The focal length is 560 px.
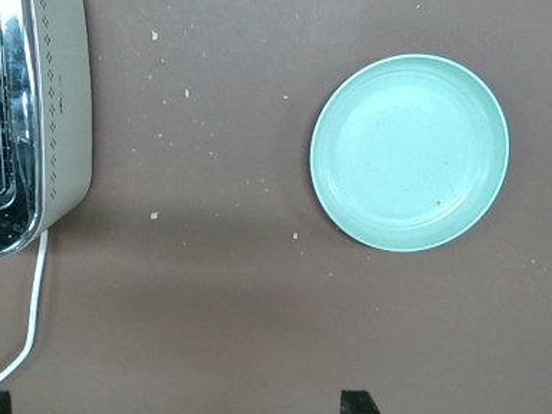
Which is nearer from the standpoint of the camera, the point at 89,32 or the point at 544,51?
the point at 89,32

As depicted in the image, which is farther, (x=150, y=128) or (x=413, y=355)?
(x=413, y=355)

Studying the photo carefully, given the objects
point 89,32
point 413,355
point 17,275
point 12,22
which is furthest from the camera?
point 413,355

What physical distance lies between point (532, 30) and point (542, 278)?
26.0cm

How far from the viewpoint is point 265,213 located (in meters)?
0.591

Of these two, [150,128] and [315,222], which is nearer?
[150,128]

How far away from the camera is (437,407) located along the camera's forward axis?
0.658 metres

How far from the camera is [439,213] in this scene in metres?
0.600

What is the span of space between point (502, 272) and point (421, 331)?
10.6 centimetres

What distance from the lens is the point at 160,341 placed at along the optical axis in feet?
2.005

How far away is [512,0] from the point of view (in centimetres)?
56.8

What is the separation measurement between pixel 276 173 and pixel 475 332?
28.3 centimetres

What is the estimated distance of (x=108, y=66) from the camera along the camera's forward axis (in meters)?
0.544

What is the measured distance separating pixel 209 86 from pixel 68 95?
0.500 feet

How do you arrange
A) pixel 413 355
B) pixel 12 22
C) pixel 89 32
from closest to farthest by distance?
pixel 12 22 < pixel 89 32 < pixel 413 355

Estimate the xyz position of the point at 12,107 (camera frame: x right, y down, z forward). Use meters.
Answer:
(-0.186, -0.071, 0.373)

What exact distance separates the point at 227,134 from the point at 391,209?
187 millimetres

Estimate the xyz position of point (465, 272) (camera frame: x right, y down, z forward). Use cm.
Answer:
(20.1, 7.0, 62.5)

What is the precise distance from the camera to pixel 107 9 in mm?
532

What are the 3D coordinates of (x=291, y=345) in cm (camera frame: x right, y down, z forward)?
(1.5, 15.3, 62.6)

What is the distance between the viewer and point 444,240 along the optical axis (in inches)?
23.44

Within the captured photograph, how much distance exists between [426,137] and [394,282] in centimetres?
15.9

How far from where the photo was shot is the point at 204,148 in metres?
0.571
